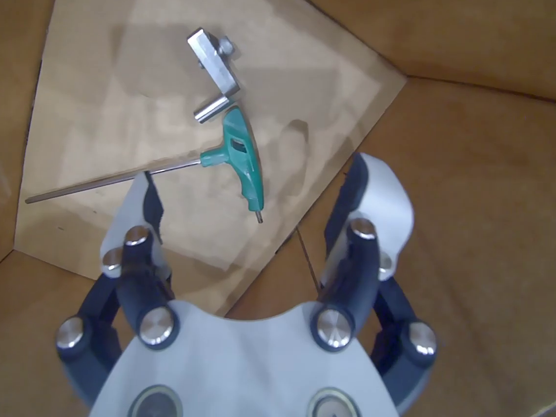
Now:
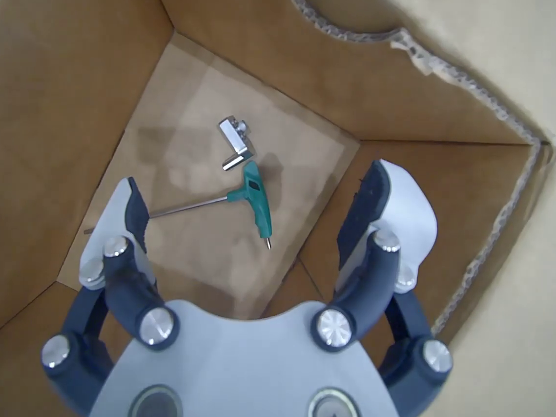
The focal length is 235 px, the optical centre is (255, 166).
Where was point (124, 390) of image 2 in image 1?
on the gripper
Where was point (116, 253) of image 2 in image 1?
on the gripper
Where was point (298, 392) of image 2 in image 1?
on the gripper
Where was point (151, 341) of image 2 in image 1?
on the gripper
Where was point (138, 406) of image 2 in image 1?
on the gripper
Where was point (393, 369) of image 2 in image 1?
on the gripper
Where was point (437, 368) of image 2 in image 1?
on the gripper
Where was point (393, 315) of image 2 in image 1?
on the gripper
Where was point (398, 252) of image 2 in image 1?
on the gripper
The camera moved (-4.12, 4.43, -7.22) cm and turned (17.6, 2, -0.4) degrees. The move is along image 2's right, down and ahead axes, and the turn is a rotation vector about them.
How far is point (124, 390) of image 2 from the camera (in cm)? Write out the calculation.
Same point in image 1: it moves with the camera, so can't triangulate
Depth by eye: about 4.6 cm
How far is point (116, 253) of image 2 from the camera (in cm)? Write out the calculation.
Same point in image 1: it moves with the camera, so can't triangulate
Depth by eye: about 7.5 cm
